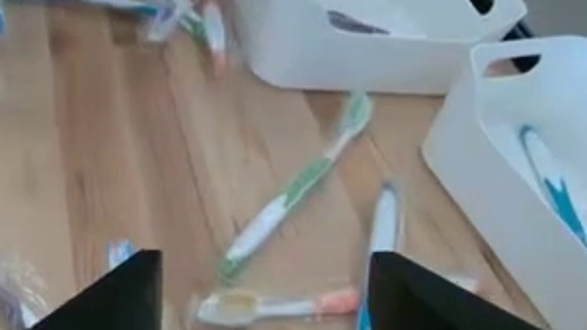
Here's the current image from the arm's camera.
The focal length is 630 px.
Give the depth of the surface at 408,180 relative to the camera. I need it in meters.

It's roughly 0.435 meters from the lens.

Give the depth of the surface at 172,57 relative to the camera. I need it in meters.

It's roughly 0.435 meters from the lens.

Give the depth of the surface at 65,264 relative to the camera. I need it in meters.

It's roughly 0.302 meters from the lens.

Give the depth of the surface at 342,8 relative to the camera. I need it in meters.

It's roughly 0.548 meters from the lens.

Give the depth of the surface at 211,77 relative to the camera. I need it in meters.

It's roughly 0.436 meters from the lens.

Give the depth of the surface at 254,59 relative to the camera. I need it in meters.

It's roughly 0.448 meters from the lens.

